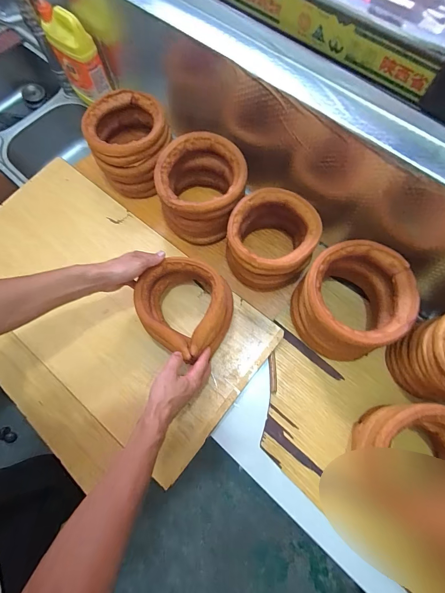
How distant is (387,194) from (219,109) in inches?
18.75

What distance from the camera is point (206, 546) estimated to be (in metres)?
1.157

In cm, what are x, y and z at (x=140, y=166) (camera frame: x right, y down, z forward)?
(-19.8, -31.2, 69.1)

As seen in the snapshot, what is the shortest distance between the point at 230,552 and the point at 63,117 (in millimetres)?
1852

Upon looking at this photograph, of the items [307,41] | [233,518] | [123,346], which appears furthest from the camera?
[233,518]

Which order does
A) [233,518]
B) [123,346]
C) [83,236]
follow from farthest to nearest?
1. [233,518]
2. [83,236]
3. [123,346]

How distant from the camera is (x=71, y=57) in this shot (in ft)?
2.497

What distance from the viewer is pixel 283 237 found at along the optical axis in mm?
746

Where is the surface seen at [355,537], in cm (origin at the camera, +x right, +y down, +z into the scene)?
(24.1, 43.7, 51.9)

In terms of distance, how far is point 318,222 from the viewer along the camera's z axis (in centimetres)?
59.8

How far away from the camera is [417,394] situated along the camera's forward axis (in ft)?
1.902

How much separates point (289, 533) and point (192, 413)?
1.047 m

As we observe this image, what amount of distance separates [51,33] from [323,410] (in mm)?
1133

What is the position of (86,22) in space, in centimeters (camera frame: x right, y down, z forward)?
(-35.9, -72.3, 75.6)

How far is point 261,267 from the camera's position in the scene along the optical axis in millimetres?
579

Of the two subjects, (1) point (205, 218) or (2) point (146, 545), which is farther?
(2) point (146, 545)

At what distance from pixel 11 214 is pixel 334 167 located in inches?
33.08

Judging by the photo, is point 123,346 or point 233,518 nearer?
point 123,346

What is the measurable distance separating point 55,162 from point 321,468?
1013 millimetres

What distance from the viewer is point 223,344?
65.6cm

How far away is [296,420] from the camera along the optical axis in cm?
60.3

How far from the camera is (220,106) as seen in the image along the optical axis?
0.752 m

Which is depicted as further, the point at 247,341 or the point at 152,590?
the point at 152,590
